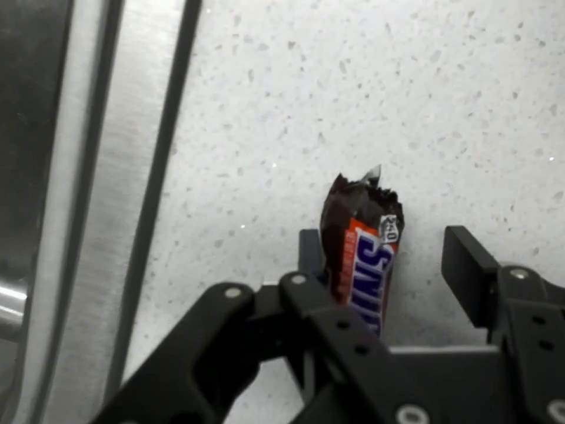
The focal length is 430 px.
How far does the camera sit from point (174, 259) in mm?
199

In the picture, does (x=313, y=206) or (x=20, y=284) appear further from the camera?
(x=20, y=284)

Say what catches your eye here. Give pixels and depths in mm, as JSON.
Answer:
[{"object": "chocolate bar", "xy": [363, 254], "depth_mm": 162}]

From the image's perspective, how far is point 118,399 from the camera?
8.5 cm

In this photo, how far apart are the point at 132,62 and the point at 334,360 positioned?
0.147 meters

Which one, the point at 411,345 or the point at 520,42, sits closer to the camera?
the point at 520,42

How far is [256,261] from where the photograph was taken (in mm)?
195

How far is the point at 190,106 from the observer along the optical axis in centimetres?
18.5

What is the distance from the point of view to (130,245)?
0.193 metres

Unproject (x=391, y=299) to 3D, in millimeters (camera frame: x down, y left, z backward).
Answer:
(39, -49, -191)

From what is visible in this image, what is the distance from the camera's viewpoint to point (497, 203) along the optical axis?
0.178 metres

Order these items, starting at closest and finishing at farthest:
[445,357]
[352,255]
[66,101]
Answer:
[445,357]
[352,255]
[66,101]

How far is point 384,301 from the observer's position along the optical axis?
0.165 meters

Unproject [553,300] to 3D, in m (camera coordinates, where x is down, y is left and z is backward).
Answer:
(0.025, -0.077, -0.119)

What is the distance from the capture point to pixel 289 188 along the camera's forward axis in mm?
187

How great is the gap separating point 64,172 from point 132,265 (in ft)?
0.161

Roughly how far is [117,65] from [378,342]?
152mm

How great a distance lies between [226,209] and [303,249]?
0.057 m
